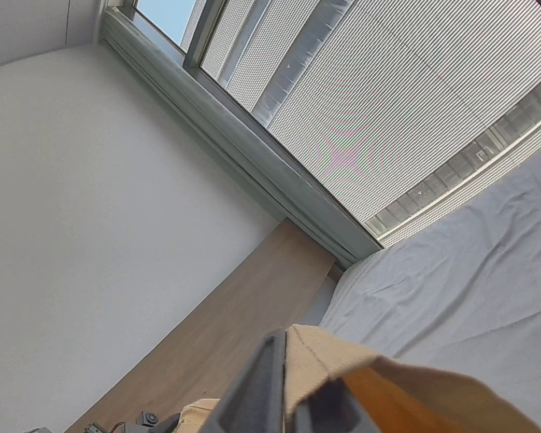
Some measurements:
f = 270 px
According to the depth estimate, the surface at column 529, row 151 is 2.6 feet from the camera.
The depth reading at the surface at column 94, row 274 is 3.4 feet.
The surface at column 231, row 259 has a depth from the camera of 4.5 feet.
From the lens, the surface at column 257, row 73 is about 4.5 feet away.
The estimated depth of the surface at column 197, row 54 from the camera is 4.9 feet.
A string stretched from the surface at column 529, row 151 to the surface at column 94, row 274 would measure 6.2 feet.
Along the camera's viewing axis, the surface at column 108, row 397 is 2.6 feet out.
